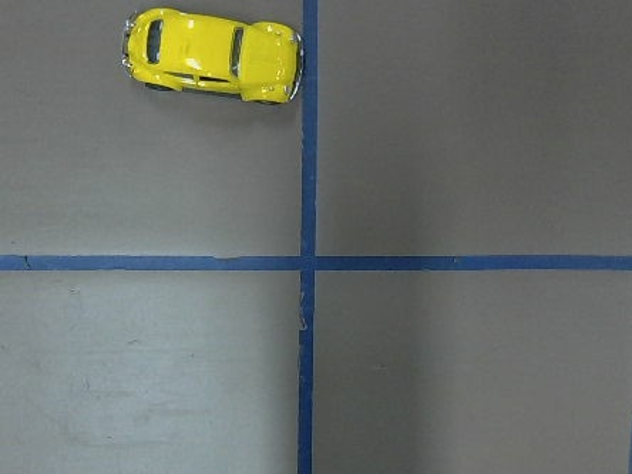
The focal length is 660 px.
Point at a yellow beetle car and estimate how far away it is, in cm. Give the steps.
Pixel: (174, 50)
Endpoints: (122, 43), (301, 67)
Apparent span = √((301 - 122)² + (67 - 43)²) = 181 px
Actual span ≈ 11.4 cm
Distance from the camera = focal length · actual span / apparent span = 660 · 11.4 / 181 = 41.6 cm
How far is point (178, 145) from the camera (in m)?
0.440
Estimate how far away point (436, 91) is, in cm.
43.8
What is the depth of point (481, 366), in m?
0.469
